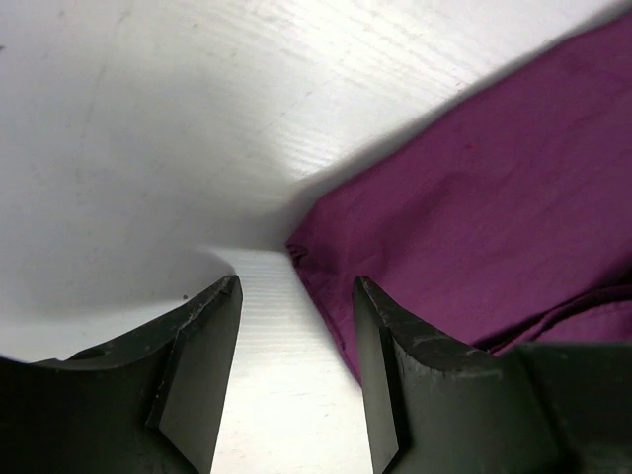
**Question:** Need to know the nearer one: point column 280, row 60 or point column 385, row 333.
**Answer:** point column 385, row 333

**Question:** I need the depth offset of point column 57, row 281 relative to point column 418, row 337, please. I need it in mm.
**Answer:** 36 mm

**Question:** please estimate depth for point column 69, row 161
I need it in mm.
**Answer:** 104 mm

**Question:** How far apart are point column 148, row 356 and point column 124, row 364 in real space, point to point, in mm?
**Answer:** 8 mm

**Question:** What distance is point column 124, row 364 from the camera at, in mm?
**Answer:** 62 mm

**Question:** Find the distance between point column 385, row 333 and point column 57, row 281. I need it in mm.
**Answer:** 103 mm

